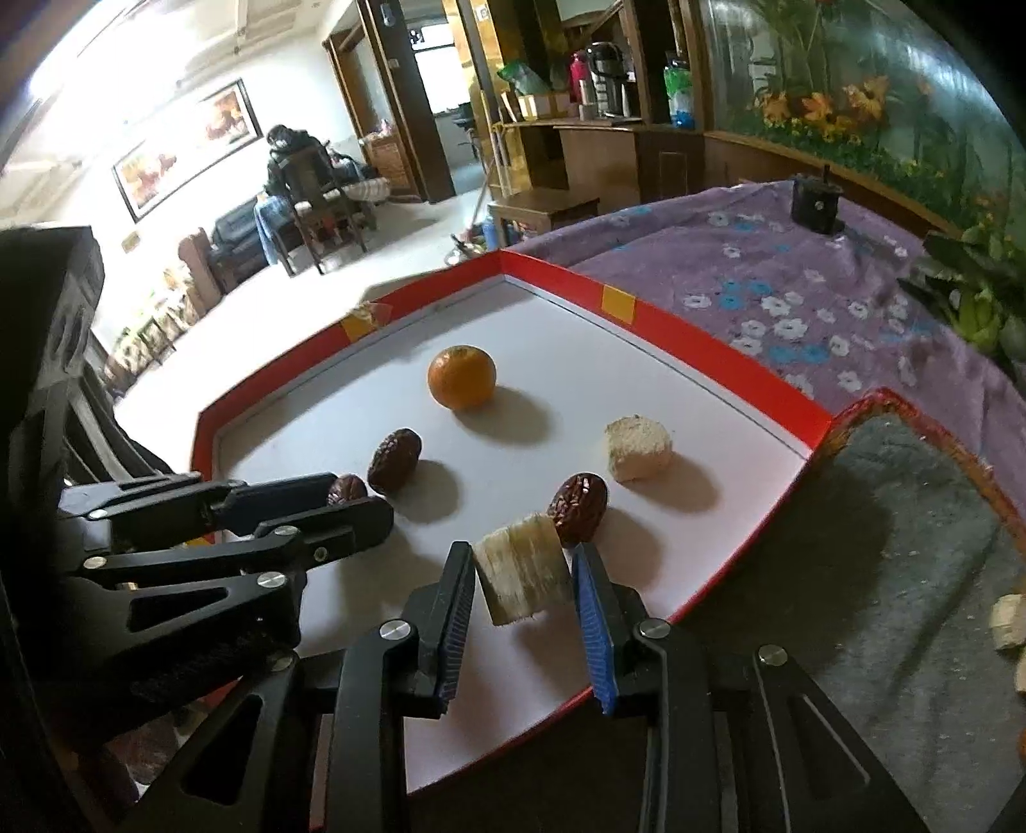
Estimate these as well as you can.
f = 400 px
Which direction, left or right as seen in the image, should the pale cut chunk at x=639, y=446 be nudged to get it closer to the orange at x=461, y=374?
left
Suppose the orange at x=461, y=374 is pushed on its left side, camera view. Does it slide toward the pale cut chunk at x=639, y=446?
yes
